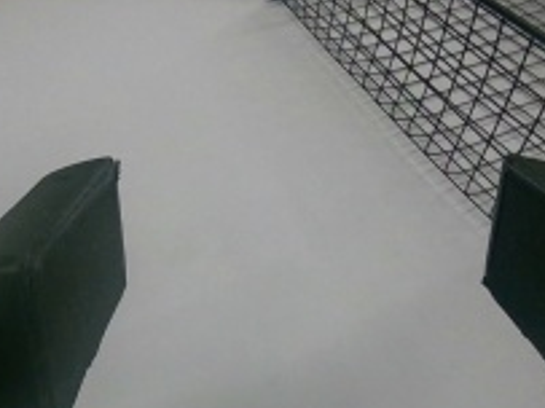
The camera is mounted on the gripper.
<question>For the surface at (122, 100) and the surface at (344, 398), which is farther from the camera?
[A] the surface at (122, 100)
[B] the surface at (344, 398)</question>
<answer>A</answer>
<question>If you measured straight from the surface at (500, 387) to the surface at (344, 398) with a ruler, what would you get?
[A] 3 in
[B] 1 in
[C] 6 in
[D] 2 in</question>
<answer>D</answer>
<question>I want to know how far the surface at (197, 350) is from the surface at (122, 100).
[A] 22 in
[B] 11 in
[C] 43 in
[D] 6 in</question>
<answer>D</answer>
